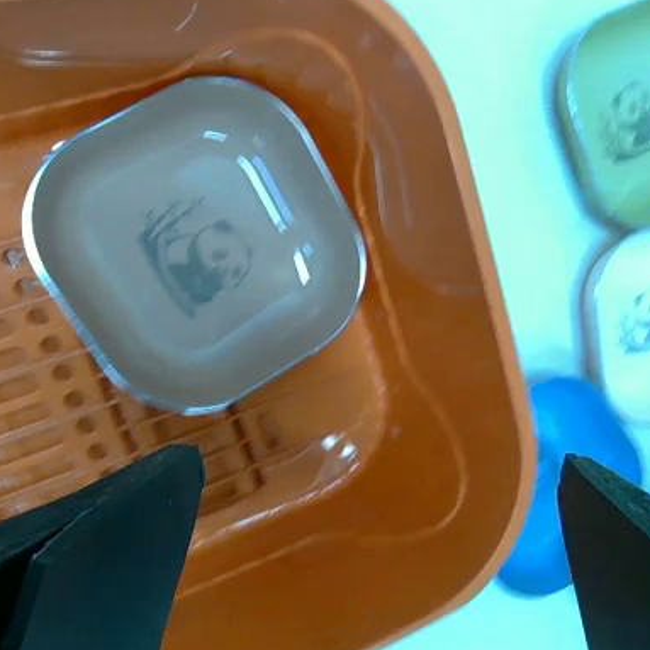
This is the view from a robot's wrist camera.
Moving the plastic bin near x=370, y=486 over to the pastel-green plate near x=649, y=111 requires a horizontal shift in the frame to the right.
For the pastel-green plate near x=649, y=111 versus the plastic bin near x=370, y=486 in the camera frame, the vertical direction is up.
